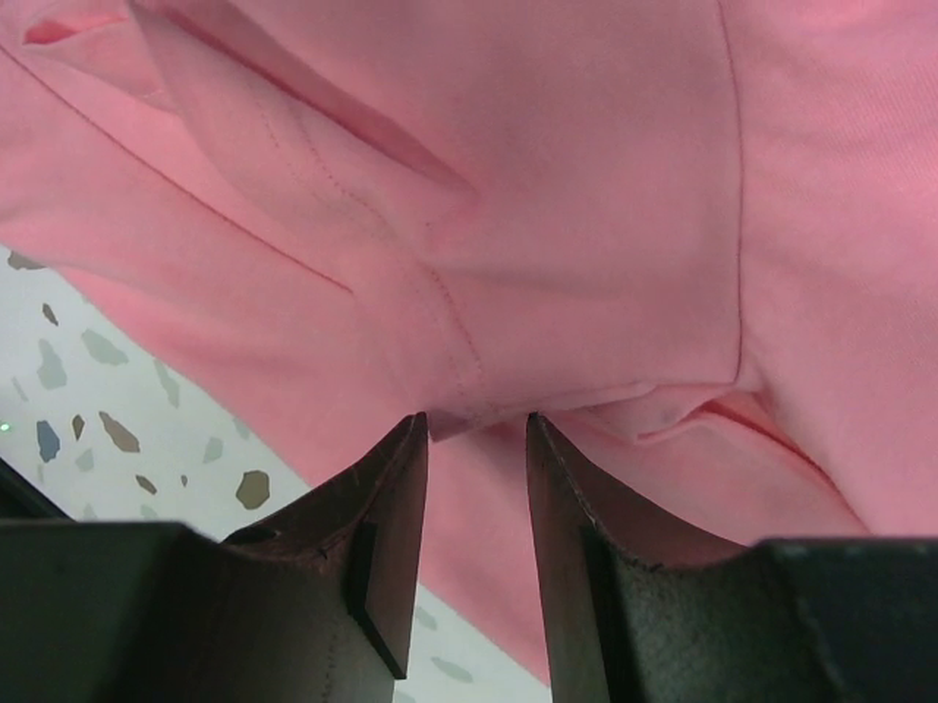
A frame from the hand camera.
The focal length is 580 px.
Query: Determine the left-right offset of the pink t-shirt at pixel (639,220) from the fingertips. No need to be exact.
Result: Looks like 4 cm to the right.
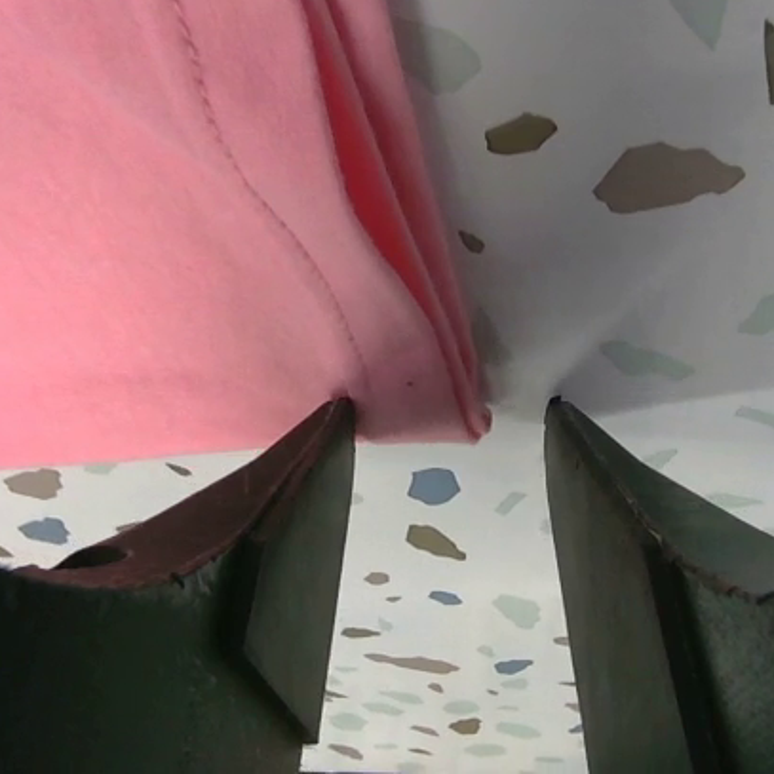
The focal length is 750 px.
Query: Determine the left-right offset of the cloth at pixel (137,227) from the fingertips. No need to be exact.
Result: Looks like 5 cm to the left.
